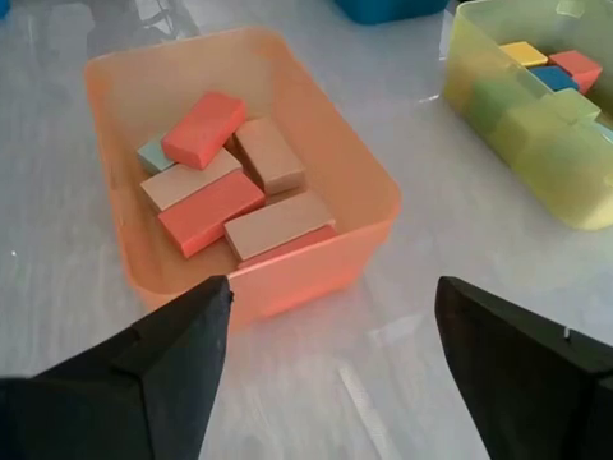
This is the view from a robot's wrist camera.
Prompt: Let me know the depth of the orange plastic tray at pixel (317, 153).
[A] 261 mm
[B] 144 mm
Response: A

Prompt: Say how much deeper the surface at (359, 341) sits than the surface at (296, 252).
[A] 25 mm
[B] 36 mm
[C] 50 mm
[D] 18 mm
Response: C

Prompt: How much distance separates the camera from the surface at (139, 51)?
[A] 257 mm
[B] 166 mm
Response: A

Prompt: Roughly how far is the orange plastic tray at pixel (317, 153) from the surface at (359, 341) in the actual scene?
[A] 188 mm
[B] 116 mm
Response: B

Prompt: Which is nearer in depth, the surface at (180, 205) or the surface at (323, 274)?
[A] the surface at (323, 274)
[B] the surface at (180, 205)
Response: A

Prompt: Not the pixel distance, the real one: how far is the surface at (139, 51) from the surface at (180, 205)?
[A] 18 mm
[B] 102 mm
[C] 32 mm
[D] 57 mm
Response: B

